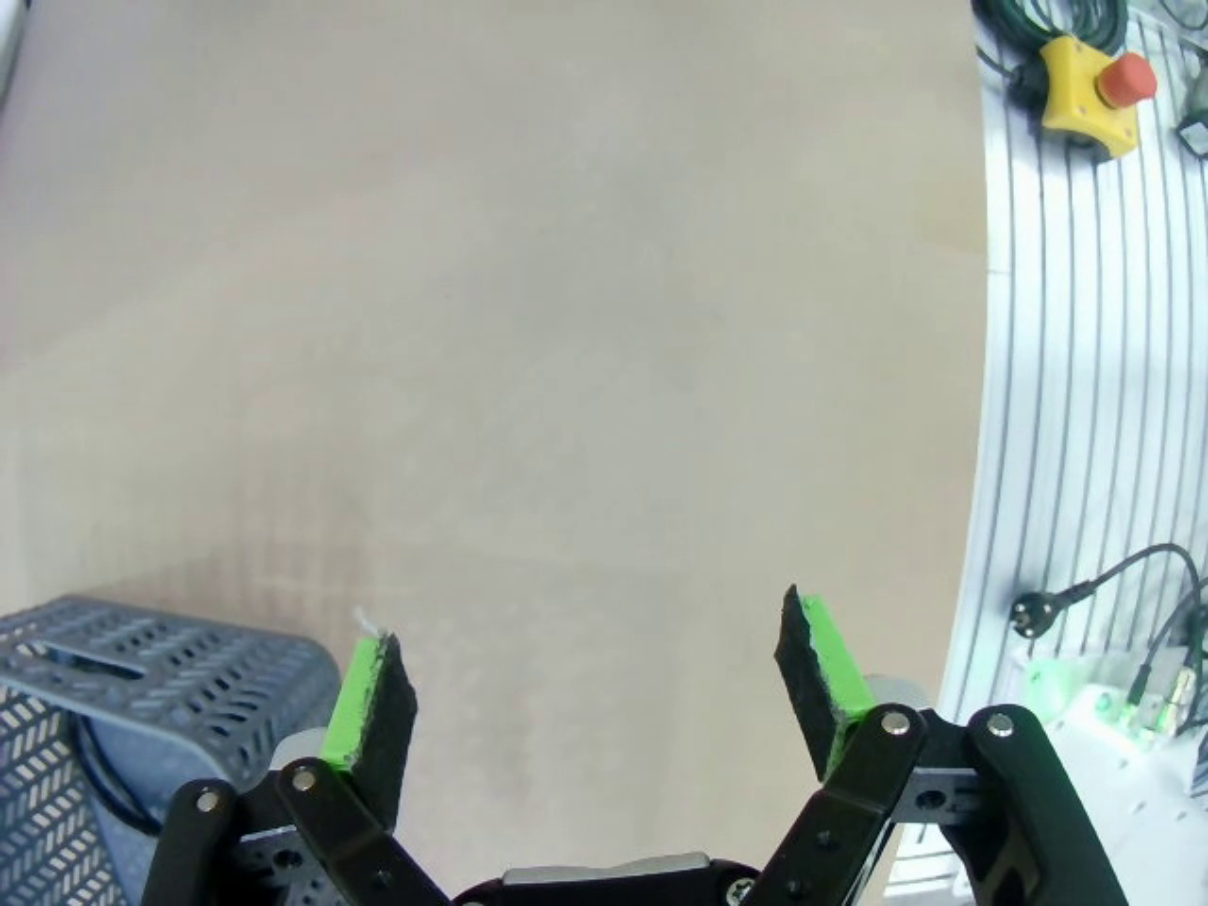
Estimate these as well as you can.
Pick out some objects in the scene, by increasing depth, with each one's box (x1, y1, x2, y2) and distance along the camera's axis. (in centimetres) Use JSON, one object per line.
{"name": "gray plastic basket", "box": [0, 596, 340, 906], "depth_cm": 21.4}
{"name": "yellow emergency stop button", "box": [1040, 36, 1157, 159], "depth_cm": 35.9}
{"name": "black power plug", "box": [1010, 591, 1070, 640], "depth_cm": 42.4}

